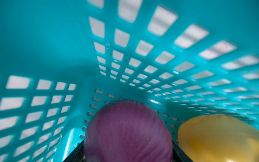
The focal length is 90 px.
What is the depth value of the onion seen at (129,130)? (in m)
0.064
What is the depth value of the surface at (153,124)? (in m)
0.069
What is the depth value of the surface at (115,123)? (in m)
0.065
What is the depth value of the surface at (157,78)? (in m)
0.063
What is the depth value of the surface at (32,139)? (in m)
0.066
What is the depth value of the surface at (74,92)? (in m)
0.095
